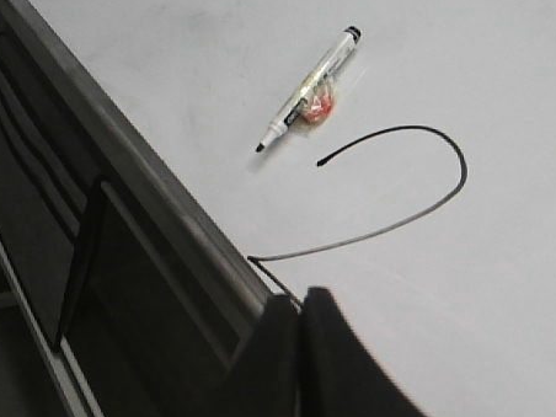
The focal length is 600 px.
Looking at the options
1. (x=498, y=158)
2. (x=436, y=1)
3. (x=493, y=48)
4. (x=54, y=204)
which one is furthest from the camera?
(x=54, y=204)

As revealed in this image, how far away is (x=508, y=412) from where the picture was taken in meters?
0.34

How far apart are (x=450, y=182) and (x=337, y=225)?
0.09 m

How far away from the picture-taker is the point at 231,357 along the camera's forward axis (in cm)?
51.8

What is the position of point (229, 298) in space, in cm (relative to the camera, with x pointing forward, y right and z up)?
(46.4, -3.7, -6.8)

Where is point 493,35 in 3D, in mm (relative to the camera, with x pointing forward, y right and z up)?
(457, 168, 135)

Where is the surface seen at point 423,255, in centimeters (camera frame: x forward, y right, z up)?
(39.8, 9.7, -3.1)

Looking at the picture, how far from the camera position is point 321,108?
47.8cm

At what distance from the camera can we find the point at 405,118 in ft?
1.49

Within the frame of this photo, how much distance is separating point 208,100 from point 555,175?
299 millimetres

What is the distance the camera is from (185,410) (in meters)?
0.61

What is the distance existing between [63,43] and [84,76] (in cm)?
7.8

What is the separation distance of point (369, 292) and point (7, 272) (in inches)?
28.76

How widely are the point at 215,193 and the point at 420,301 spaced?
0.19m

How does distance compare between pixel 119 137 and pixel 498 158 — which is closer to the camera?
pixel 498 158

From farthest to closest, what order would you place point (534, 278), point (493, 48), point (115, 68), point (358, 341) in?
point (115, 68)
point (493, 48)
point (534, 278)
point (358, 341)

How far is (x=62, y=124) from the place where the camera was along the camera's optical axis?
0.75 meters

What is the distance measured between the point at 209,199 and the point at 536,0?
30.2 cm

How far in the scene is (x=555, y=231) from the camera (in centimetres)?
37.2

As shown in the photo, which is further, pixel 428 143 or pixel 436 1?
pixel 436 1

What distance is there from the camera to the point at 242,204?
0.47 m

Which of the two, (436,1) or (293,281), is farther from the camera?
(436,1)

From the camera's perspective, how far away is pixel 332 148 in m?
0.47
